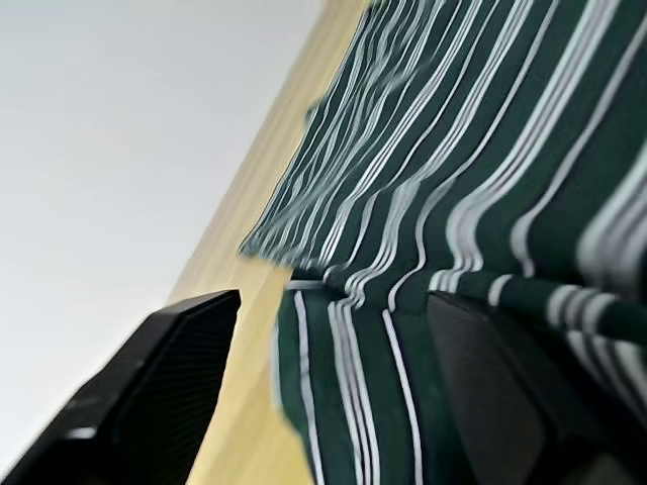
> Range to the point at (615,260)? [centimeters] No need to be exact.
Somewhere near 7 cm.
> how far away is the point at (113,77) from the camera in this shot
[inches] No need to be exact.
20 in or so.
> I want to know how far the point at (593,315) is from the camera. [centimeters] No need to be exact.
7 cm, roughly.
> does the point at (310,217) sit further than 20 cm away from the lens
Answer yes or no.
Yes.
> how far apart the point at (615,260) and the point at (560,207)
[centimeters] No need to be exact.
Around 2 cm, point to point.
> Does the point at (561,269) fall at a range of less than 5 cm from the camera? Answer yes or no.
No.
